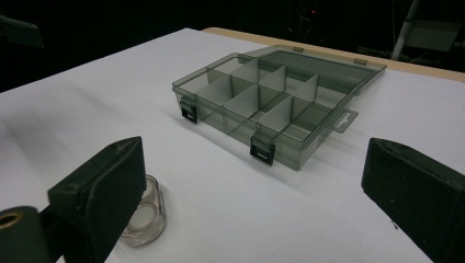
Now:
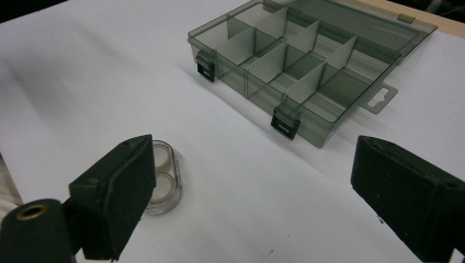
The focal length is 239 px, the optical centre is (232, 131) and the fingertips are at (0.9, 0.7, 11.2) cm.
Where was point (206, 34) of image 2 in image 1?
[189, 84]
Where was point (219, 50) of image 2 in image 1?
[200, 94]
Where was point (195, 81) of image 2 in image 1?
[180, 124]
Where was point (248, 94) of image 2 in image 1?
[228, 131]
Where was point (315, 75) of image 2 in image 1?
[285, 106]
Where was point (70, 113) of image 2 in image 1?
[59, 159]
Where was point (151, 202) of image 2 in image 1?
[132, 230]
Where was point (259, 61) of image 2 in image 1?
[235, 99]
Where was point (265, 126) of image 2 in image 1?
[245, 156]
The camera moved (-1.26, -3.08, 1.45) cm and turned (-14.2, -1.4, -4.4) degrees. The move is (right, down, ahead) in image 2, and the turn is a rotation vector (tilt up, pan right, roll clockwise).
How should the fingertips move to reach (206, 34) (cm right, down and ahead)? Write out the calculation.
Same point in image 1: (189, 84)
Lens distortion: small
Without the rotation = (189, 84) rotated by (14.2, 1.4, 4.4) degrees = (198, 15)
Shift in y = 15 − 34 = -19 px
Pixels from centre = 15 − 131 = -116 px
Depth = (focal length × move down − pixels from centre × move ahead) ÷ shift = (239 × (-3.08) − (-116) × 1.45) ÷ (-19) = (-736.12 − (-168.2)) ÷ (-19) = -567.92 ÷ (-19) = 29.9 cm
Right of the camera = (x − centre x) × depth ÷ focal length = (206 − 232) × 29.9 ÷ 239 = -3.3 cm
Down from the camera = (y − centre y) × depth ÷ focal length = (34 − 131) × 29.9 ÷ 239 = -12.1 cm
Offset = (right, down, depth) − fingertips = (-3.3, -12.1, 29.9) − (0.9, 0.7, 11.2) = (-4.2, -12.8, 18.7) cm
If I closed now, would that point be between the fingertips? no
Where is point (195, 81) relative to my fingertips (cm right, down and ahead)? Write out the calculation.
Same point in image 1: (180, 124)
Lens distortion: small
Without the rotation = (180, 124) rotated by (14.2, 1.4, 4.4) degrees = (187, 59)
Shift in y = 59 − 81 = -22 px
Pixels from centre = 59 − 131 = -72 px
Depth = (focal length × move down − pixels from centre × move ahead) ÷ shift = (239 × (-3.08) − (-72) × 1.45) ÷ (-22) = (-736.12 − (-104.4)) ÷ (-22) = -631.72 ÷ (-22) = 28.7 cm
Right of the camera = (x − centre x) × depth ÷ focal length = (195 − 232) × 28.7 ÷ 239 = -4.4 cm
Down from the camera = (y − centre y) × depth ÷ focal length = (81 − 131) × 28.7 ÷ 239 = -6.0 cm
Offset = (right, down, depth) − fingertips = (-4.4, -6.0, 28.7) − (0.9, 0.7, 11.2) = (-5.3, -6.7, 17.5) cm
If I closed now, would that point be between the fingertips? no
